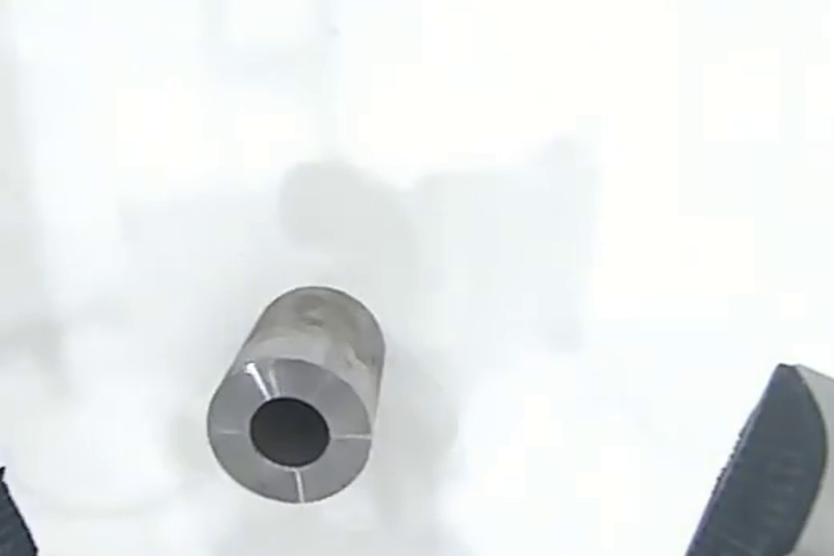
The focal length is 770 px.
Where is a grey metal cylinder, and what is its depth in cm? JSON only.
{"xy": [298, 399], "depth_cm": 16.9}
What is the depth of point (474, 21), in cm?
17.7
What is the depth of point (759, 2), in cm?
17.1
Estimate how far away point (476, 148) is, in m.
0.190
